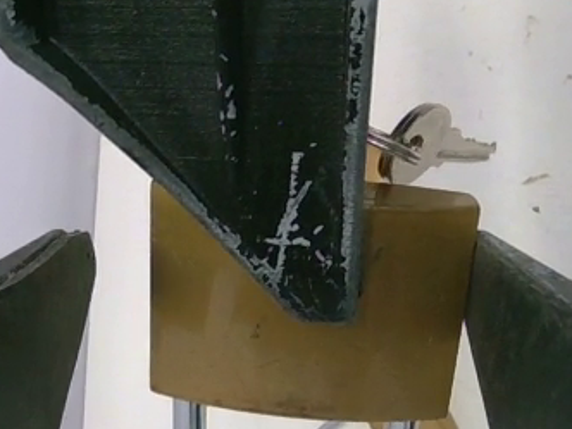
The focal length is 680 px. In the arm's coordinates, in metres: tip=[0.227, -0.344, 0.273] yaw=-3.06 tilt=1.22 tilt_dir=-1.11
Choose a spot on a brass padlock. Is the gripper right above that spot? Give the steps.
Brass padlock: at (230, 350)
Where the gripper would land: (271, 245)
Error right in the image ≈ 0.000 m
Error up in the image ≈ -0.022 m
Image right, in the arm's axes = (cos(yaw), sin(yaw)) = (cos(-3.06), sin(-3.06)) = (-0.997, -0.082)
Image up, in the arm's axes = (-sin(yaw), cos(yaw)) = (0.082, -0.997)
Move = error right × image right + error up × image up = 0.000 × (-0.997, -0.082) + (-0.022) × (0.082, -0.997) = (-0.002, 0.022) m
New position = tip + move = (0.227, -0.344) + (-0.002, 0.022) = (0.225, -0.322) m
Distance to move = √((-0.002)² + 0.022²) = 0.022 m
Lined up (within 0.02 m)? 0.022 ≥ 0.02, so no
